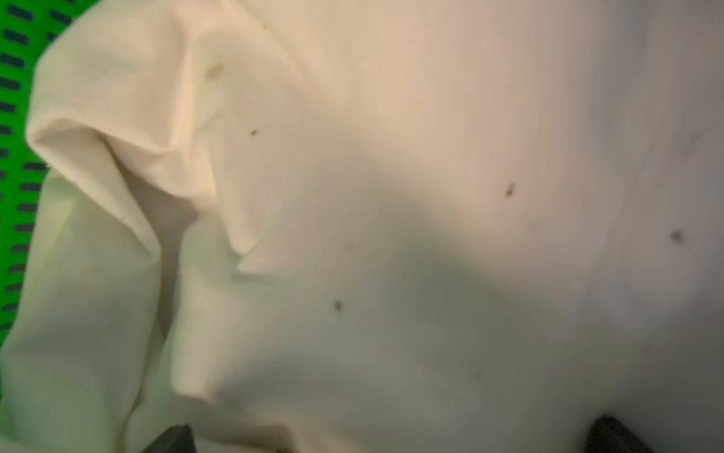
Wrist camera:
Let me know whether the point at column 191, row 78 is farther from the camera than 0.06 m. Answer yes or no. yes
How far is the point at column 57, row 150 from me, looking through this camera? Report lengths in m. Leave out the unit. 0.119
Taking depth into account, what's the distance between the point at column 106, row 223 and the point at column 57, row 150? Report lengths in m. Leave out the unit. 0.023
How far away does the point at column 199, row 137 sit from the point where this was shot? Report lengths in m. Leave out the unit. 0.120
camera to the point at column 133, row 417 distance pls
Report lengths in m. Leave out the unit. 0.123
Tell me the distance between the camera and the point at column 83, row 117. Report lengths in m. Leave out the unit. 0.115
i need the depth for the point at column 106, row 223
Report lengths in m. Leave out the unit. 0.130
